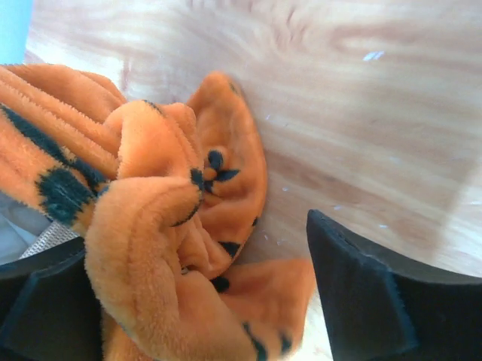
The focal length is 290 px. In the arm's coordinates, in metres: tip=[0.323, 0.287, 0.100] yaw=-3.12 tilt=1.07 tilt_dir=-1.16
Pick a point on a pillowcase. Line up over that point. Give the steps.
Pillowcase: pixel (142, 218)
Where the gripper would land: (291, 212)
Gap right in the image ≈ 0.020 m (measured in the arm's xy plane; from this camera angle, the point appears left of the landing spot)
Gap up in the image ≈ 0.003 m
Image right, in the arm's axes = (cos(yaw), sin(yaw)) = (cos(-3.12), sin(-3.12)) = (-1.000, -0.022)
Image up, in the arm's axes = (-sin(yaw), cos(yaw)) = (0.022, -1.000)
Move = gap right × image right + gap up × image up = 0.020 × (-1.000, -0.022) + 0.003 × (0.022, -1.000) = (-0.020, -0.003) m
New position = tip + move = (0.323, 0.287) + (-0.020, -0.003) = (0.303, 0.284) m
Distance to move = √((-0.020)² + (-0.003)²) = 0.02022 m
Lined up to begin with (within 0.02 m)? 0.02022 ≥ 0.02, so no
